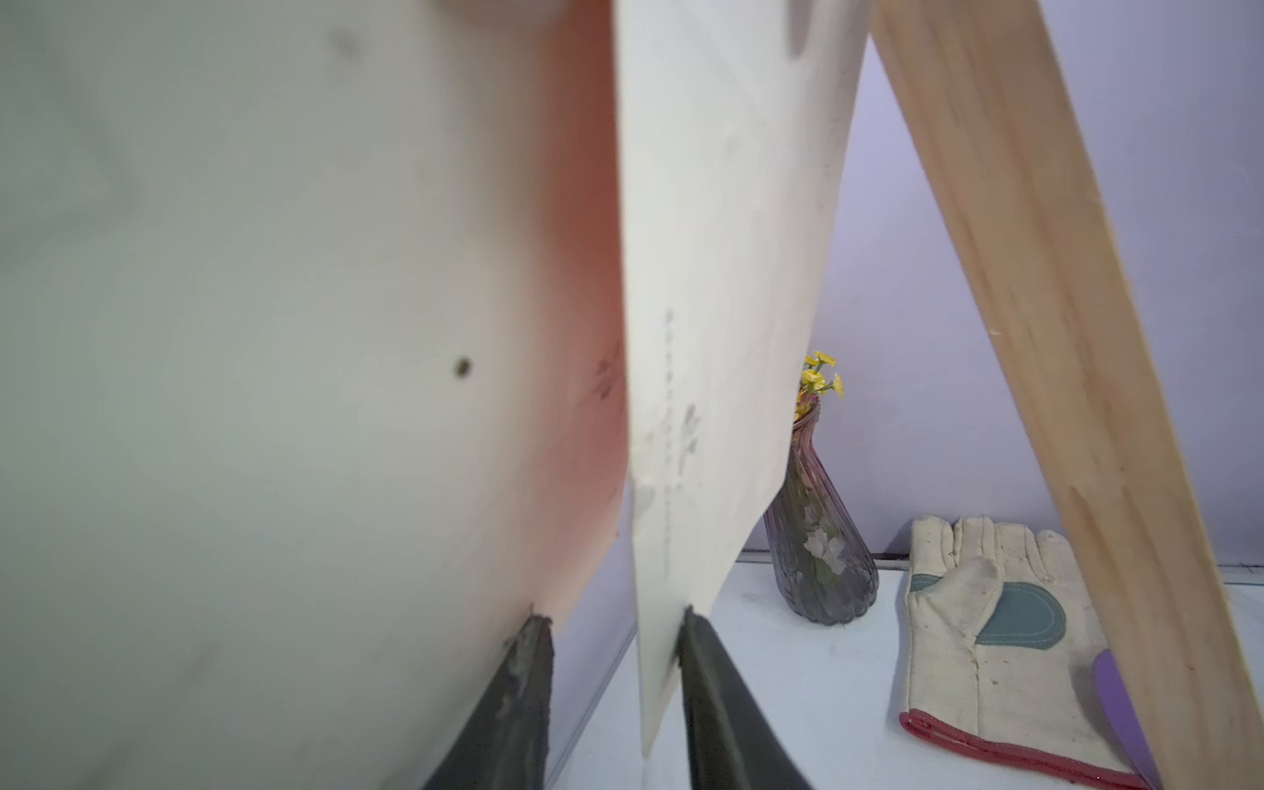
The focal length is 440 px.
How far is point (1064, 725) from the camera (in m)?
0.303
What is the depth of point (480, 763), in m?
0.057
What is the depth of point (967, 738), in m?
0.320
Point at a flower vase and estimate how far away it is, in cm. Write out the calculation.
Location: (823, 561)
Edge pixels: (766, 531), (844, 505)
Apparent size = sqrt((844 - 766)**2 + (531 - 505)**2) = 82 px
True size ~ 8.0 cm
Depth = focal length * true size / apparent size = 440 * 8.0 / 82 = 42.9 cm
